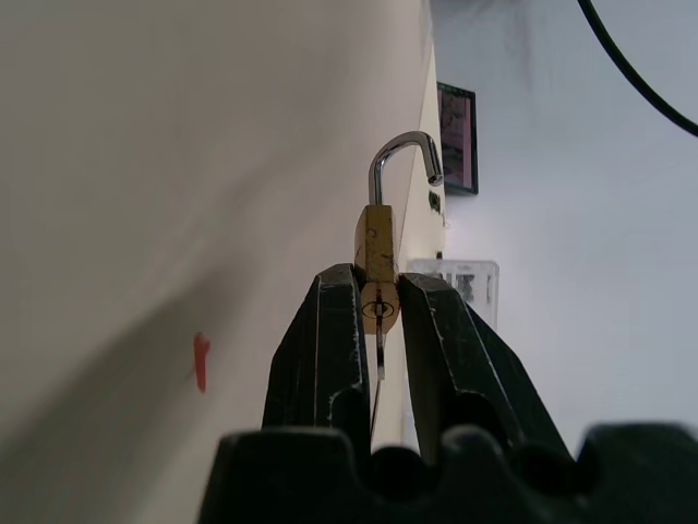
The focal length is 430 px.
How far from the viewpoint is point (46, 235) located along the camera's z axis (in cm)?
7.2

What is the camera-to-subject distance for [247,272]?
125 mm

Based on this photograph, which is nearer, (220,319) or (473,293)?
(220,319)

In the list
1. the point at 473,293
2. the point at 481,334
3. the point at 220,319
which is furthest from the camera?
the point at 473,293

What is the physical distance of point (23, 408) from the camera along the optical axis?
0.227 feet

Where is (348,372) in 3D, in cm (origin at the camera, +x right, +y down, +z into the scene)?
(0.0, 1.7, 6.4)

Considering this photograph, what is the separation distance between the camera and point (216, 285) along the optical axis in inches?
4.41

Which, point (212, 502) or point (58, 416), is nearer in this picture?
point (212, 502)

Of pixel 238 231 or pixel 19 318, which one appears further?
pixel 238 231

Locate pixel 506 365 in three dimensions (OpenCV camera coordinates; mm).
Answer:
(24, 16, 67)

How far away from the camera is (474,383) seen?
63 millimetres

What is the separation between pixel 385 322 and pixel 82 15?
86mm

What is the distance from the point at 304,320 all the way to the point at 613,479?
0.049 meters

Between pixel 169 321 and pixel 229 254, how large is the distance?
2.7 centimetres

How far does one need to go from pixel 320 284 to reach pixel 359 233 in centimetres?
2.6

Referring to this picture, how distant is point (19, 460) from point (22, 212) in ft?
0.133

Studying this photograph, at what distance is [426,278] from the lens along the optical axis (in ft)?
0.322

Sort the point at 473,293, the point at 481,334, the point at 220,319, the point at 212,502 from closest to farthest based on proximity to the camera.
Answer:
1. the point at 212,502
2. the point at 481,334
3. the point at 220,319
4. the point at 473,293

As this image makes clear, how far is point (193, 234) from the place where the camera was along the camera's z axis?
0.104 m

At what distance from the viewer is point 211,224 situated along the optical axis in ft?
0.358

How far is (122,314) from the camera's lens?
8.5 centimetres

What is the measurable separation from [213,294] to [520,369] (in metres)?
0.076

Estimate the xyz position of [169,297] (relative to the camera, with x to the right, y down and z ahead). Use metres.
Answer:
(-0.040, 0.008, 0.096)
